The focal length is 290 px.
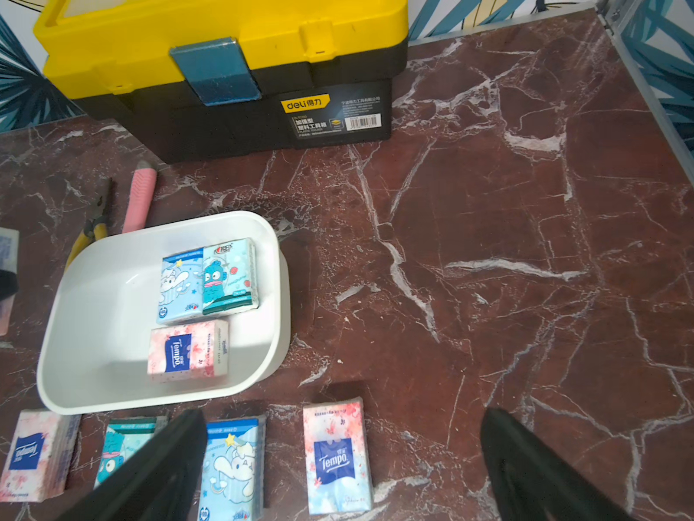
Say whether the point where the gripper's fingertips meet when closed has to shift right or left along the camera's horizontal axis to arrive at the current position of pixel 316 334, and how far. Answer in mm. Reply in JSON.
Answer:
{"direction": "left", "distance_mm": 32}

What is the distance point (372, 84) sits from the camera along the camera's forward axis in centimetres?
30.1

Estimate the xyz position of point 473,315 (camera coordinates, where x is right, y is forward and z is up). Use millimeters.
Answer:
(126, 295, -51)

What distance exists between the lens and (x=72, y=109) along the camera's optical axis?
0.522 meters

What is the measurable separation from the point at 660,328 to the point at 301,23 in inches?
15.80

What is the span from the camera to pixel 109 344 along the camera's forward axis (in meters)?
0.337

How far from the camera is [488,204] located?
0.332 metres

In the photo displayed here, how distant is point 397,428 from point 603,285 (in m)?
0.236

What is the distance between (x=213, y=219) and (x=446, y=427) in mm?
296

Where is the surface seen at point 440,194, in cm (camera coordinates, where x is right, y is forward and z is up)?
(10.9, 34.4, 7.3)

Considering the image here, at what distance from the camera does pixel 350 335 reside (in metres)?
0.306

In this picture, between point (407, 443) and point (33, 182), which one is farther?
point (33, 182)

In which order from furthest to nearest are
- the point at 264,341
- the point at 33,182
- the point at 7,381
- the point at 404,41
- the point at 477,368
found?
1. the point at 33,182
2. the point at 7,381
3. the point at 264,341
4. the point at 477,368
5. the point at 404,41

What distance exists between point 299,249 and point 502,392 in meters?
0.247

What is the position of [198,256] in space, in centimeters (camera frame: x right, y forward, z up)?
(-16.9, 33.0, 0.4)

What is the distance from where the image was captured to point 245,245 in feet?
1.065

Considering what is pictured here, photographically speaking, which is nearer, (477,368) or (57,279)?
(477,368)

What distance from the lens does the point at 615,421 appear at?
250 mm

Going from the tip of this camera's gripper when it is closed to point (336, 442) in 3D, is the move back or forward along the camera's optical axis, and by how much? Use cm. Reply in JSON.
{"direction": "forward", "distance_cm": 15.5}

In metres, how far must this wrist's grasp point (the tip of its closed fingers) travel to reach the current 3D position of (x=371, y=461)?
0.211

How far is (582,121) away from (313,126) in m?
0.318

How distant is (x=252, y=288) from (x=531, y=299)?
0.284 m

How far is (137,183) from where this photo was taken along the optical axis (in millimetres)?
404

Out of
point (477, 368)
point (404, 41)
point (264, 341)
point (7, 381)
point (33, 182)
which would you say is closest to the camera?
point (404, 41)

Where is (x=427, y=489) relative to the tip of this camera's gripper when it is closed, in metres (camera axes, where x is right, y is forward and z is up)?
(0.070, 0.159, -0.134)

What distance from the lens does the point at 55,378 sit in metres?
0.281

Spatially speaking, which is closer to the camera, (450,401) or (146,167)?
(450,401)
